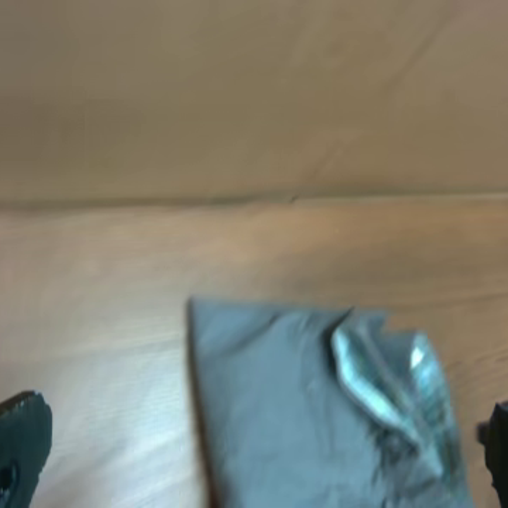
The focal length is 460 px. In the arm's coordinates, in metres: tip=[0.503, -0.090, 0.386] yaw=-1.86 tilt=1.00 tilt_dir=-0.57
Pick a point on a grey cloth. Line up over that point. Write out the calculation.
Grey cloth: at (305, 452)
Where the gripper would land: (96, 474)
Offset right in the picture ≈ 0.184 m
Offset up in the picture ≈ 0.023 m
Picture right, in the arm's axes = (cos(yaw), sin(yaw)) = (cos(-1.86), sin(-1.86)) = (-0.285, -0.958)
Picture up, in the arm's axes = (-sin(yaw), cos(yaw)) = (0.958, -0.285)
Move = offset right × picture right + offset up × picture up = 0.184 × (-0.285, -0.958) + 0.023 × (0.958, -0.285) = (-0.030, -0.183) m
Goal = tip + move = (0.503, -0.090) + (-0.030, -0.183) = (0.473, -0.273) m
Distance to move = √((-0.030)² + (-0.183)²) = 0.185 m
Lined up already (within 0.02 m)? 0.185 ≥ 0.02, so no
